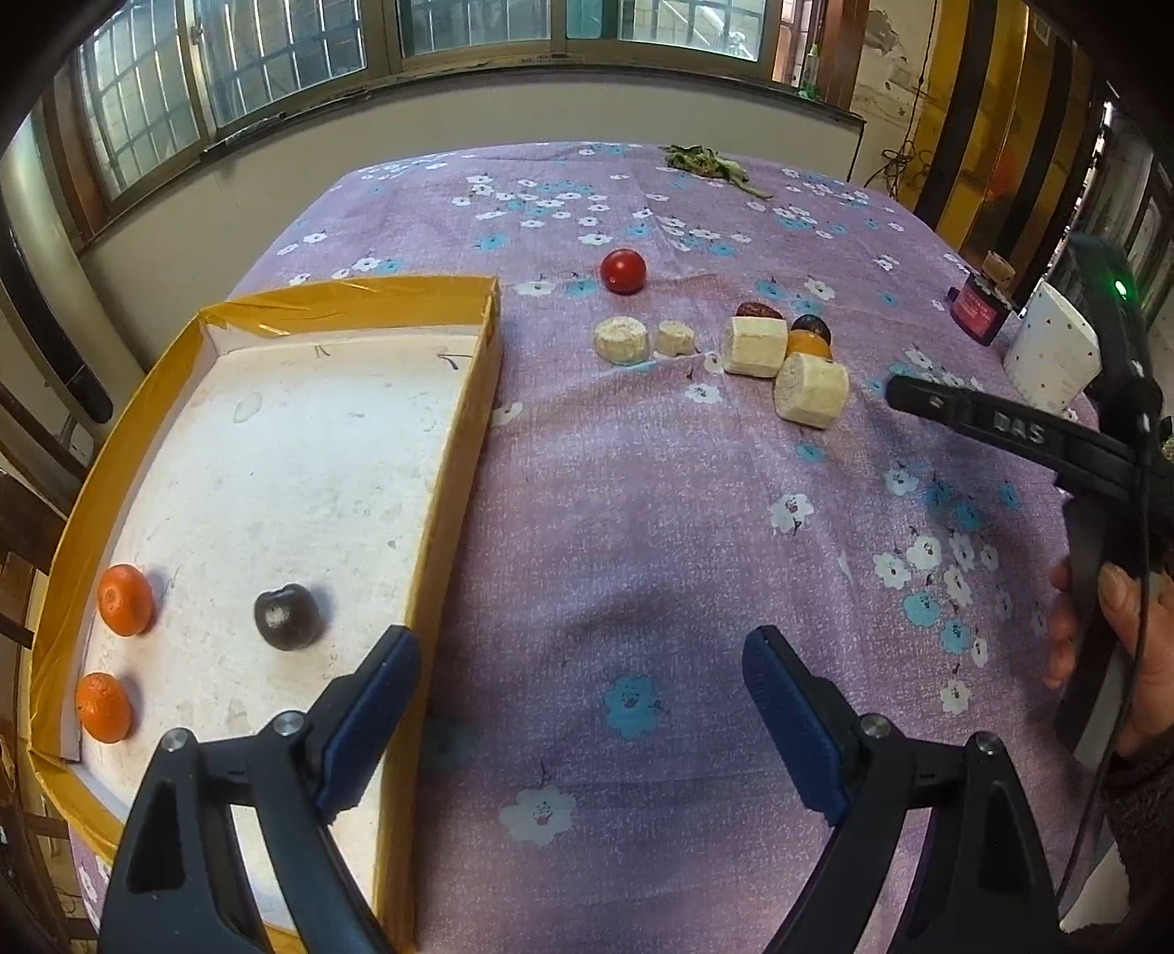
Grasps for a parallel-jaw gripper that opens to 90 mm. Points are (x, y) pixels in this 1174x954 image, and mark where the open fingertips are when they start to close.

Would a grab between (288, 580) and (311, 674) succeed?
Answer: Yes

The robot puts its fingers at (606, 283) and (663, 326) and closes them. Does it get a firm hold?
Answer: No

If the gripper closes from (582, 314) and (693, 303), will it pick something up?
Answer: No

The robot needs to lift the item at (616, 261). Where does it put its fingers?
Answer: [[567, 284], [671, 274]]

